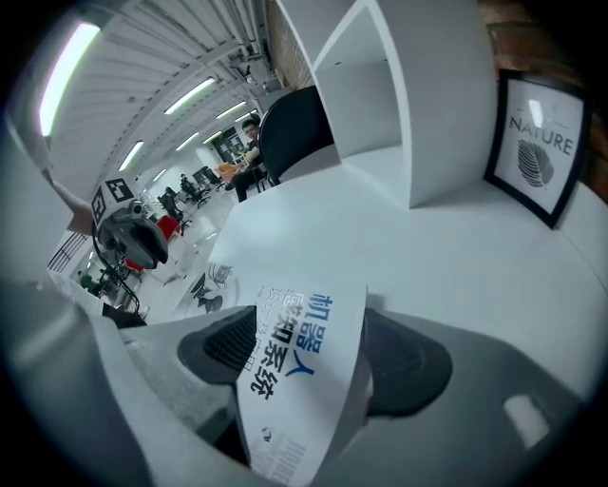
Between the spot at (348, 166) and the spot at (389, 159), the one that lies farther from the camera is the spot at (348, 166).
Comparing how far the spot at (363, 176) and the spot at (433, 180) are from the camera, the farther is the spot at (363, 176).
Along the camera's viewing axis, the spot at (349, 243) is 0.163 m out.
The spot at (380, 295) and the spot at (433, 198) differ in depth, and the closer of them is the spot at (380, 295).
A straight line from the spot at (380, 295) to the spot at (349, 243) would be 0.069 m long.
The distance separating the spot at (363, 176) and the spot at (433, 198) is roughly 0.138 m.
